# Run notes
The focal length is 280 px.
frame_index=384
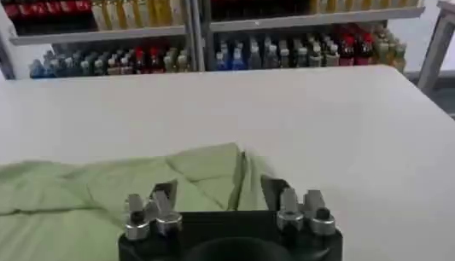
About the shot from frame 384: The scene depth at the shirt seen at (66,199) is 33.0 cm.
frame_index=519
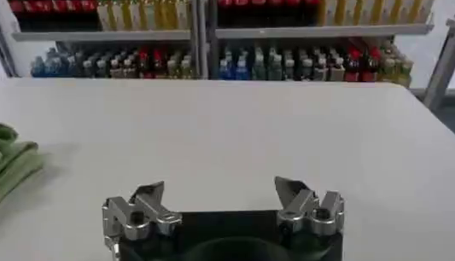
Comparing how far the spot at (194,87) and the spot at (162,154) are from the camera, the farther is the spot at (194,87).
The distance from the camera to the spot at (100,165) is 37.5 cm.
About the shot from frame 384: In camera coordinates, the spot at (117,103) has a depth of 52.8 cm.
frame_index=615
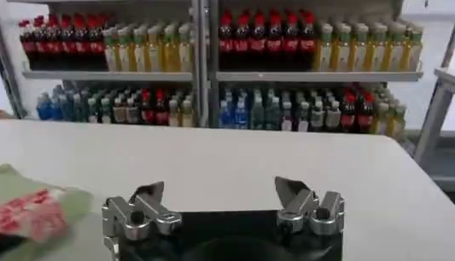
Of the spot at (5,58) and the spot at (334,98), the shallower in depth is the spot at (334,98).
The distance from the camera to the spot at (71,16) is 143.7 cm.
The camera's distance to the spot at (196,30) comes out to 114.7 cm.
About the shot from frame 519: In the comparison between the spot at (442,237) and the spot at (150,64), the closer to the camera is the spot at (442,237).
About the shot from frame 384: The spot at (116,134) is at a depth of 44.4 cm.
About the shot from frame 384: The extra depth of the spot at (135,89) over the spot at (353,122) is 13.8 cm.
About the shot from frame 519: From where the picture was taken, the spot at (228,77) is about 133.4 cm away.
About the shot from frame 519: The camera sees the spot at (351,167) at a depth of 36.9 cm.
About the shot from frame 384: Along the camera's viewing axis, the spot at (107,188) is 34.3 cm out.
